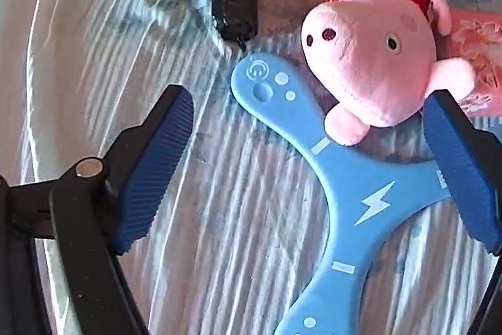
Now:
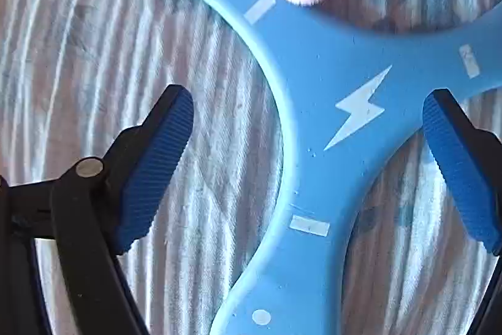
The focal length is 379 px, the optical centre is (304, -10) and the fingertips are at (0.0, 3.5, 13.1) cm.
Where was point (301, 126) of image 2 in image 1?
[341, 212]
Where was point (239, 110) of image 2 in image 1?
[305, 202]
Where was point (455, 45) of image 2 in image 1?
[434, 169]
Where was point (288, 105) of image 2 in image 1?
[334, 200]
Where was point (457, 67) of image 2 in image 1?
[435, 182]
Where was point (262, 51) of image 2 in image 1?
[320, 169]
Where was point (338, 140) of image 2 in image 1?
[362, 220]
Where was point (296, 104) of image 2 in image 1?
[338, 200]
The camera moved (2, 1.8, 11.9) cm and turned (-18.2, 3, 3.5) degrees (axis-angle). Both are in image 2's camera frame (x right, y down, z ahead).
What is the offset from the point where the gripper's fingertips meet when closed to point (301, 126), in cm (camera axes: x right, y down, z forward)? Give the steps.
Match in image 1: (341, 212)
Lens distortion: too large to triangulate
Depth ~ 13.8 cm
Right of the camera ~ -0.1 cm
Down from the camera ~ 5.2 cm
Offset = (right, down, depth) - fingertips = (-0.1, 5.2, 13.8) - (0.0, 3.5, 13.1) = (-0.1, 1.7, 0.7) cm
Would the fingertips close on that exact spot? no
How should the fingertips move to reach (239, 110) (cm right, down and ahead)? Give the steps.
Match in image 1: (305, 202)
Lens distortion: too large to triangulate
Depth ~ 14.8 cm
Right of the camera ~ -2.7 cm
Down from the camera ~ 4.9 cm
Offset = (right, down, depth) - fingertips = (-2.7, 4.9, 14.8) - (0.0, 3.5, 13.1) = (-2.7, 1.4, 1.7) cm
Would the fingertips close on that exact spot? no
